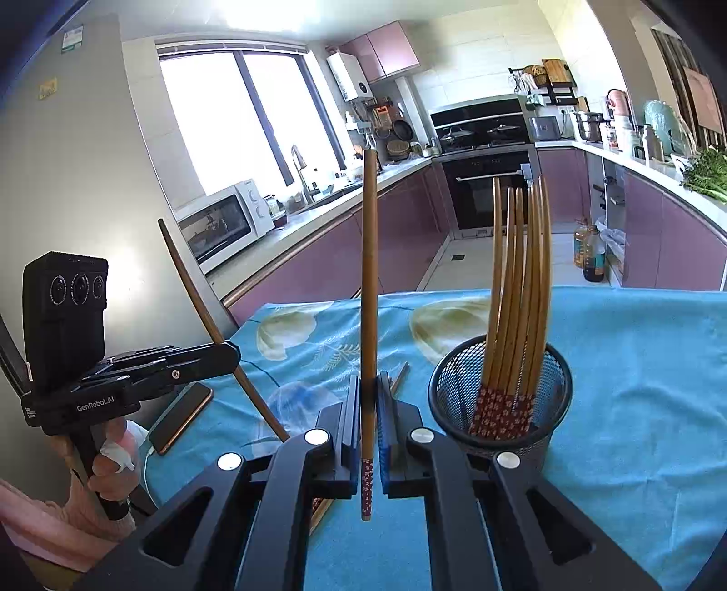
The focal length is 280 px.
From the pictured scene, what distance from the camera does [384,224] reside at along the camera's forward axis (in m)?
1.421

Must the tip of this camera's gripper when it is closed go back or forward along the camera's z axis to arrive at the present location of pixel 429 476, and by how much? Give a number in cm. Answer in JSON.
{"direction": "back", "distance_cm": 6.3}

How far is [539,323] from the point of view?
0.147 metres

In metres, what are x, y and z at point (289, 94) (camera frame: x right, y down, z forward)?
(-0.609, -1.757, 1.656)

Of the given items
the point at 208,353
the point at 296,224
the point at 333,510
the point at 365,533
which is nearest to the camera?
the point at 208,353

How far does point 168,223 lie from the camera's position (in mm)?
457

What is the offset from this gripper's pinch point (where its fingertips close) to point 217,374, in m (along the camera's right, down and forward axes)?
(-0.088, -0.001, 0.016)

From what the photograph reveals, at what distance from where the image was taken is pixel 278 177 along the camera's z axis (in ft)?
5.429

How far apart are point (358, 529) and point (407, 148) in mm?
2890

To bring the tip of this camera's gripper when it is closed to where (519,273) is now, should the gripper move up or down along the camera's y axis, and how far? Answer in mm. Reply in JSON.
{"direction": "up", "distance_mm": 63}

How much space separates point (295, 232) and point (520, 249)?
84.0cm

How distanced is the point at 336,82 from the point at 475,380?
271.7 cm

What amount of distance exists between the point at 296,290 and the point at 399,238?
86.8 centimetres

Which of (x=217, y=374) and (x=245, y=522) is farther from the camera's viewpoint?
(x=217, y=374)

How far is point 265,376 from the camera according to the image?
395 millimetres

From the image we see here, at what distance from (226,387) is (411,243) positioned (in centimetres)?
151.5

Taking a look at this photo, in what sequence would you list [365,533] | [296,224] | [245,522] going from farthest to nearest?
[296,224] > [365,533] > [245,522]

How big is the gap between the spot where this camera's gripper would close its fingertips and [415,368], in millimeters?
193

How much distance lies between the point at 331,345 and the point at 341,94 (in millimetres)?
2519

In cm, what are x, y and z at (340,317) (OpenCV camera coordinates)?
(-4.0, 0.5, 44.0)

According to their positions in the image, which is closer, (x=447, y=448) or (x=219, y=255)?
(x=447, y=448)

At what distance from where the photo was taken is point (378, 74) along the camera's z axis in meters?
1.925

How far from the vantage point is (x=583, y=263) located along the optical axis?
4.416 ft

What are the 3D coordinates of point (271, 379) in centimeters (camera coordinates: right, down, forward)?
(-13.7, 9.5, 38.5)

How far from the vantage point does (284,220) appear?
117.5 cm

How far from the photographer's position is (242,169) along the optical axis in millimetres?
1412

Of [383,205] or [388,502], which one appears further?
[383,205]
